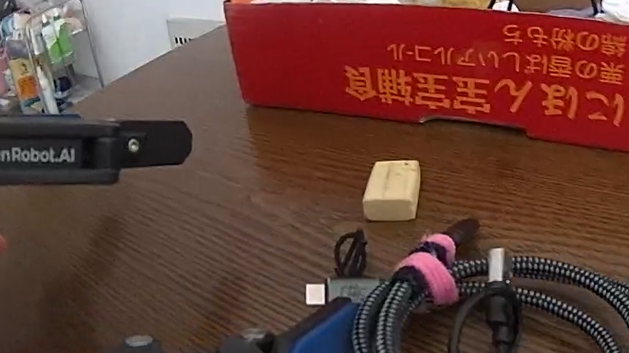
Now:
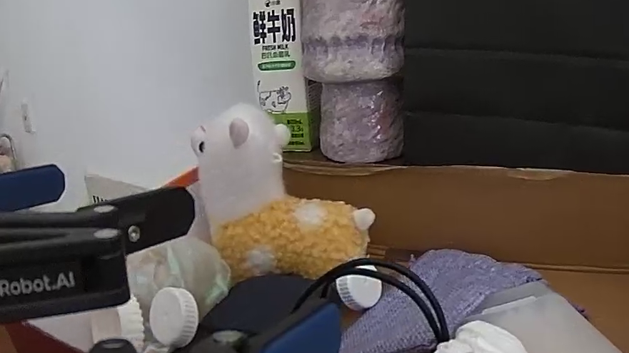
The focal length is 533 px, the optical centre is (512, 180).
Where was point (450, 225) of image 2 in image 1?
out of view
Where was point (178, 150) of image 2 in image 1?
out of view
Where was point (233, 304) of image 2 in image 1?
hidden
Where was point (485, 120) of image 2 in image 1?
out of view
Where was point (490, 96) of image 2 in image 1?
out of view
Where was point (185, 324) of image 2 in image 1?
hidden
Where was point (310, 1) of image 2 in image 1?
out of view
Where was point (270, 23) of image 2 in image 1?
out of view
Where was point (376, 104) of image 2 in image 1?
out of view
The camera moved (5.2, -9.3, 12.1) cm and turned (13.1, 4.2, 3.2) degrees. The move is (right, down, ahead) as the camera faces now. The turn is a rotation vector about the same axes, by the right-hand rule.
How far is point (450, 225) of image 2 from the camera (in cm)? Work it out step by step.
In image 1: out of view, so can't triangulate
Depth by eye ≈ 35.5 cm
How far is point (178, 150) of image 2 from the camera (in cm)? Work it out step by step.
In image 1: out of view, so can't triangulate
Depth by eye ≈ 81.7 cm
